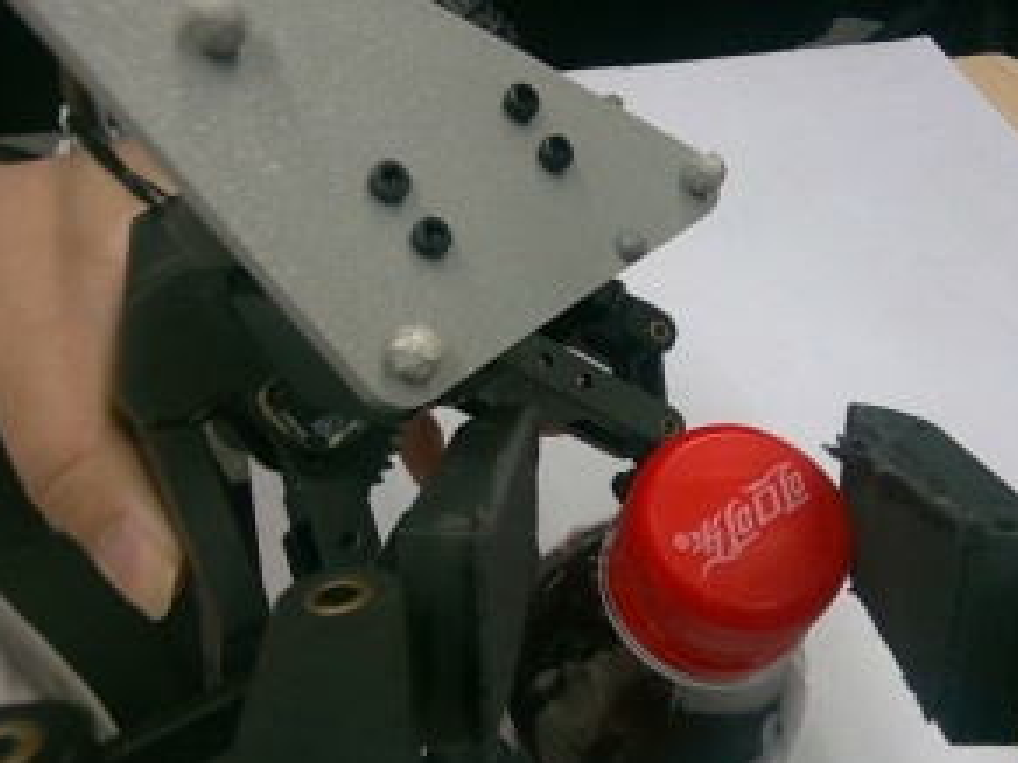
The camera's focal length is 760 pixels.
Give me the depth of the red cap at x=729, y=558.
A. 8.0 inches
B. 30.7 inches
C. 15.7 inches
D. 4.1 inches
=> D. 4.1 inches
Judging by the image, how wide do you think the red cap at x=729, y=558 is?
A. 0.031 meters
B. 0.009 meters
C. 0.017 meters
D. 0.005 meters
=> A. 0.031 meters
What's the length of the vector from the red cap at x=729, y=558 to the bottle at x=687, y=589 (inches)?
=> 0.3 inches
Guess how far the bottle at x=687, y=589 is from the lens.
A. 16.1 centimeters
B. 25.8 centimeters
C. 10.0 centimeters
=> C. 10.0 centimeters
